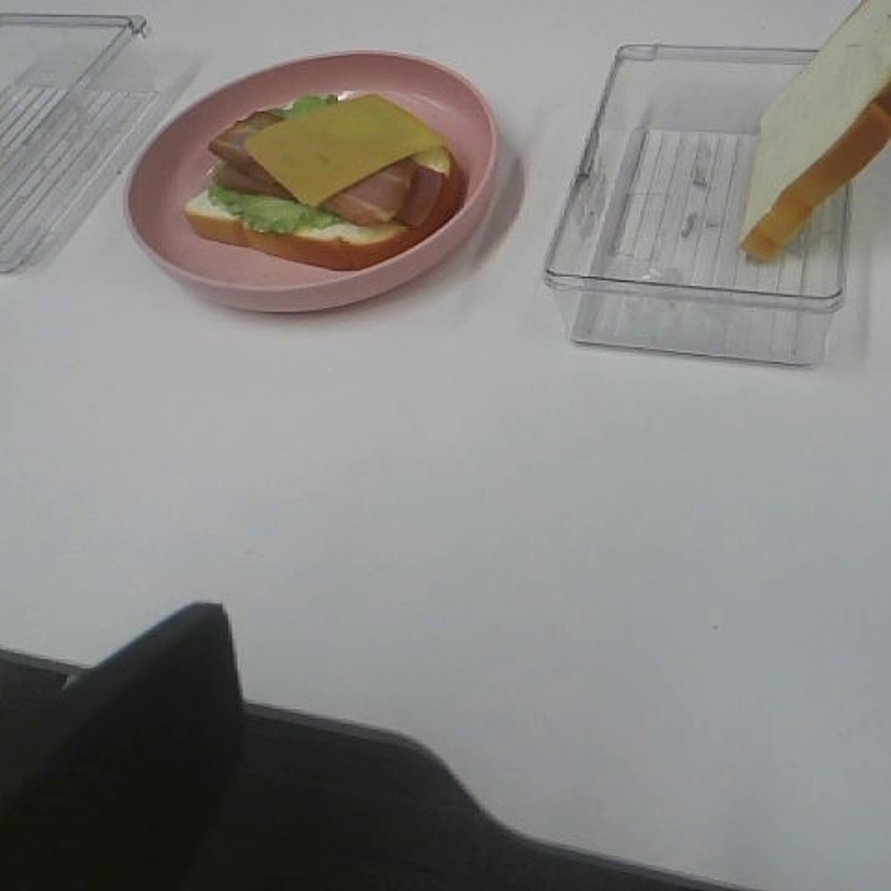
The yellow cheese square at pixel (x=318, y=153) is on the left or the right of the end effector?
Left.

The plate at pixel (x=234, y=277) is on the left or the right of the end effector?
Left.

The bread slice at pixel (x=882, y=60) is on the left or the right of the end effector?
Right.

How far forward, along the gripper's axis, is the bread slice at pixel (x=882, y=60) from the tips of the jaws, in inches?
Around 12.7 inches.

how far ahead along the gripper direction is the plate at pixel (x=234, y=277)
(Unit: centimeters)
Around 38.8 centimeters.

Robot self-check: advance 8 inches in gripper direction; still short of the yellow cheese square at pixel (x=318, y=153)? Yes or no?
Yes.

